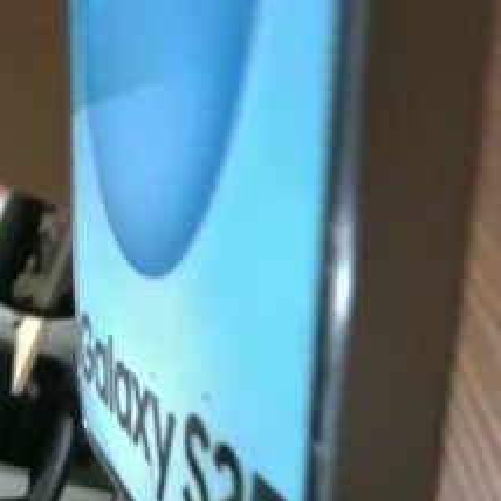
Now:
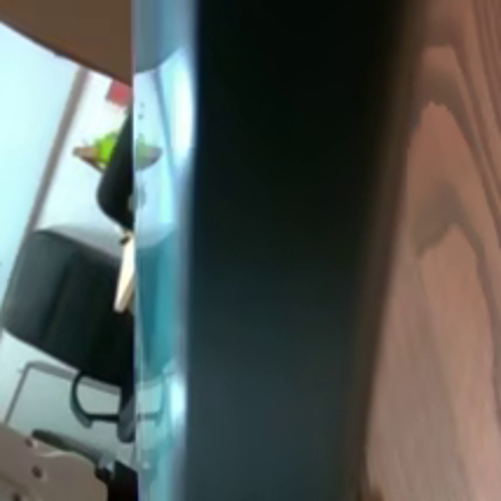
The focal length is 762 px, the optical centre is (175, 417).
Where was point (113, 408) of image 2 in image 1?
[21, 491]
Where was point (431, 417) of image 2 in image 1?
hidden
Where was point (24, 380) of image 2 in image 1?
out of view
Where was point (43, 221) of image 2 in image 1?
out of view
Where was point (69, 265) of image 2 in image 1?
out of view
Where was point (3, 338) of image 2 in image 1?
out of view
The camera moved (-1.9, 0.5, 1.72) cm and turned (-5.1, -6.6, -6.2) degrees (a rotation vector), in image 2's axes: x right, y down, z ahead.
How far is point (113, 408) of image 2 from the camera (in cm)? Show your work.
In image 1: (21, 491)
Lens distortion: small
Without the rotation = (21, 491) rotated by (5.1, 6.6, 6.2) degrees = (108, 410)
Shift in x = 108 - 113 = -5 px, too small to triangulate
Depth by eye ≈ 332.0 cm
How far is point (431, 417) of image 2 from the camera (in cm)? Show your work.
In image 1: hidden, so can't triangulate
Depth by eye ≈ 39.8 cm
